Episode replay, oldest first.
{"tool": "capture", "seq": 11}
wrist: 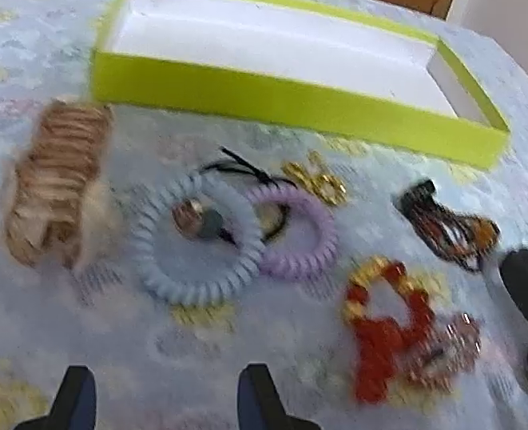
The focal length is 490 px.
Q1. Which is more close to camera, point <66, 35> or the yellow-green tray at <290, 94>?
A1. The yellow-green tray at <290, 94>.

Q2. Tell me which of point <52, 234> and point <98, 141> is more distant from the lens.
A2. Point <98, 141>.

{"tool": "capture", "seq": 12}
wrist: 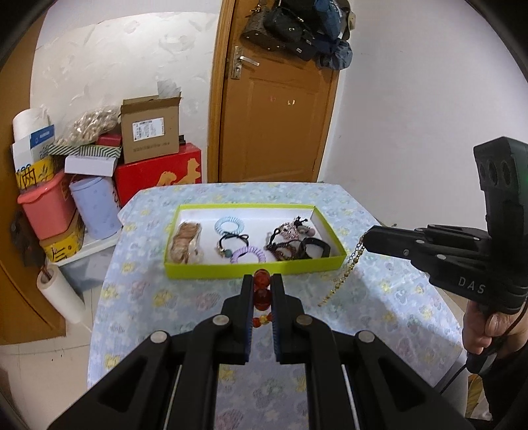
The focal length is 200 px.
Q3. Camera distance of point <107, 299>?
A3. 8.5 inches.

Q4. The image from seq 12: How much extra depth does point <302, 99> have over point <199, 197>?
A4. 24.9 inches.

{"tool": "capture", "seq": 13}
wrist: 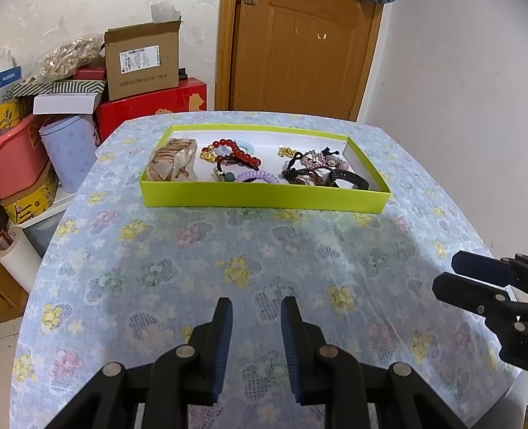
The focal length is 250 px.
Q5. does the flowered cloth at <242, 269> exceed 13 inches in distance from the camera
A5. No.

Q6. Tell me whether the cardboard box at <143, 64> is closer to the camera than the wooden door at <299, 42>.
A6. Yes.

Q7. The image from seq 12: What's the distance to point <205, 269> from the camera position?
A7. 10.4 inches.

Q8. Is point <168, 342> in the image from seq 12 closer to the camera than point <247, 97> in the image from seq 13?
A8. Yes.

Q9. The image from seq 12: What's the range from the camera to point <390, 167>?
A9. 42.6 inches.

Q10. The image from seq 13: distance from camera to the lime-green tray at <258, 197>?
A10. 9.9 inches.

